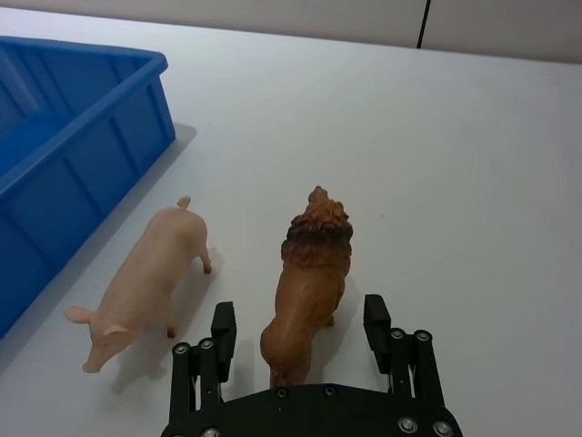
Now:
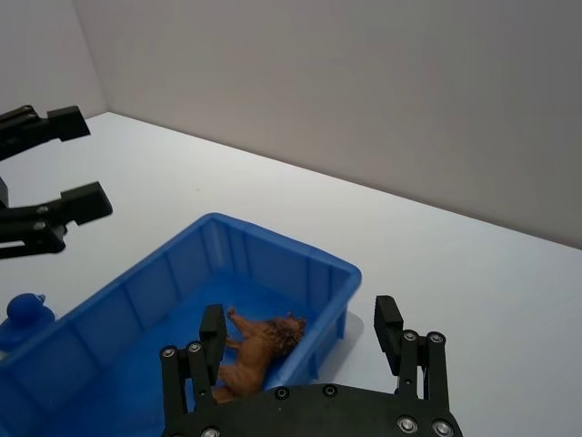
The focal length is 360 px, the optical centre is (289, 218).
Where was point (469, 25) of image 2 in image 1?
out of view
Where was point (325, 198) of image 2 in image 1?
[162, 42]
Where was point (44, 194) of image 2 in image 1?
out of view
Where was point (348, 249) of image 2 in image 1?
[185, 77]
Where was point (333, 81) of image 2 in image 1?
out of view
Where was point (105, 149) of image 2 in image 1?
out of view
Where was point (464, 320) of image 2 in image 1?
[295, 109]
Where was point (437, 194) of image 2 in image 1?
[277, 17]
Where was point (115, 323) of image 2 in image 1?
out of view
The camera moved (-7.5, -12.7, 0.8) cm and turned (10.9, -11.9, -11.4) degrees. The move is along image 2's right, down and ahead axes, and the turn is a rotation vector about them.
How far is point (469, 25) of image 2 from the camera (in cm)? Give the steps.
In image 1: out of view, so can't triangulate
Estimated depth ≈ 37.2 cm
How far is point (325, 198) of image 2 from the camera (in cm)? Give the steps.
In image 1: (162, 42)
Lens distortion: small
Corrected for the turn = (162, 42) rotated by (-10.9, 11.9, 11.4) degrees = (273, 113)
Parallax in y = 113 − 198 = -85 px
Pixels from centre = 113 − 218 = -105 px
Depth = (focal length × move down − pixels from centre × move ahead) ÷ parallax = (360 × (-12.7) − (-105) × 0.8) ÷ (-85) = (-4572 − (-84)) ÷ (-85) = -4488 ÷ (-85) = 52.8 cm
